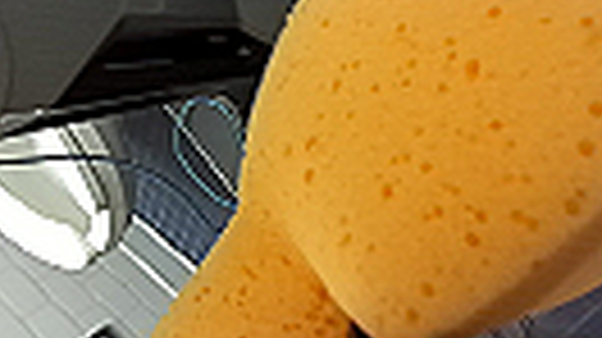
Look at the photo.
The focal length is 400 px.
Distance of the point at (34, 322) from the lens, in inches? 45 inches.
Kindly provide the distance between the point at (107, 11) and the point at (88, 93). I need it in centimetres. 5 centimetres.
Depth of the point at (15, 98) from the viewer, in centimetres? 20 centimetres.
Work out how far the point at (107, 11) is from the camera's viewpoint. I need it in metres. 0.25 metres.
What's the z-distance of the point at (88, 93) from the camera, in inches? 9 inches.
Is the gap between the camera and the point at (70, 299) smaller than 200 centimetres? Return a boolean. True
